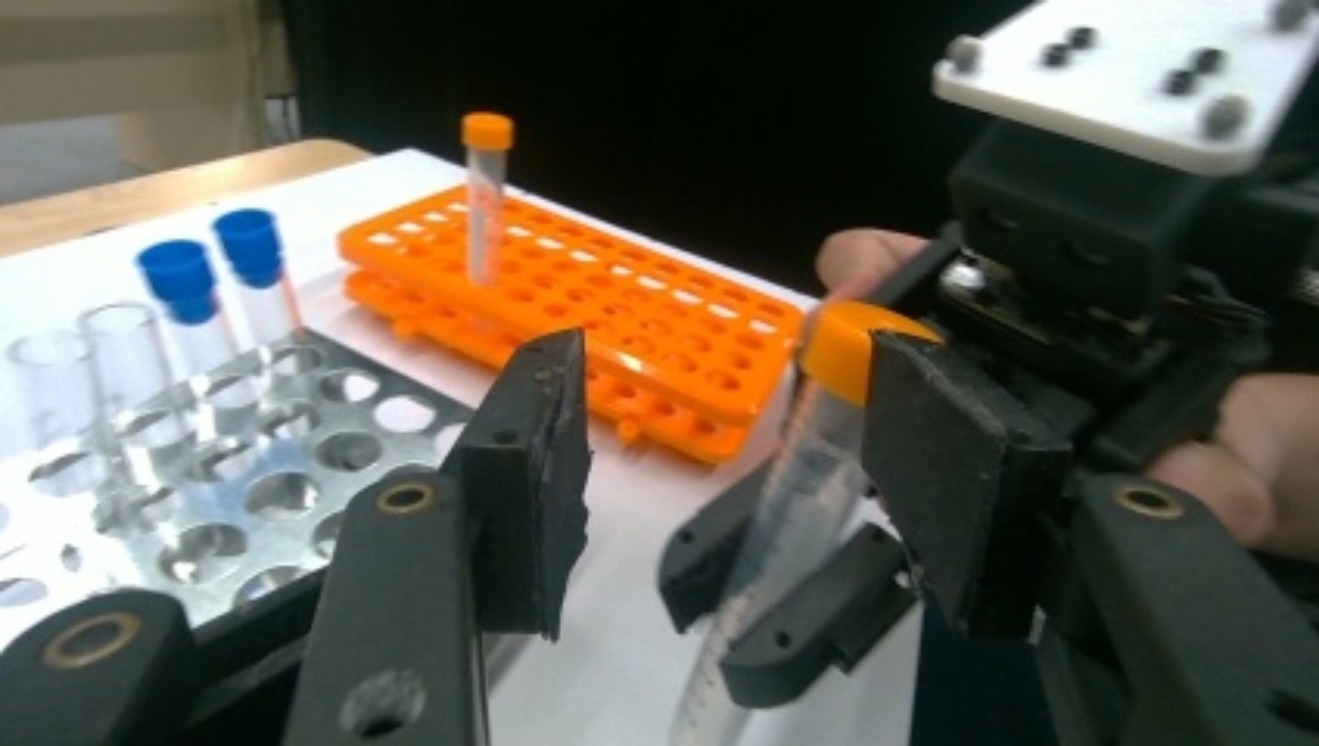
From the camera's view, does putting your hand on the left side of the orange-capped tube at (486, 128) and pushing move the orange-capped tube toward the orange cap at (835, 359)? Yes.
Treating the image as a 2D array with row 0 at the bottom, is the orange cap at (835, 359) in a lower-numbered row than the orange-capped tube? Yes.
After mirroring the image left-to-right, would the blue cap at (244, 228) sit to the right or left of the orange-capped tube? Right.
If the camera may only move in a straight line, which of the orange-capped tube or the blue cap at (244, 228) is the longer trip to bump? The orange-capped tube.
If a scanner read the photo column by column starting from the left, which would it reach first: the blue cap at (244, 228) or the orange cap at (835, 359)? The blue cap.
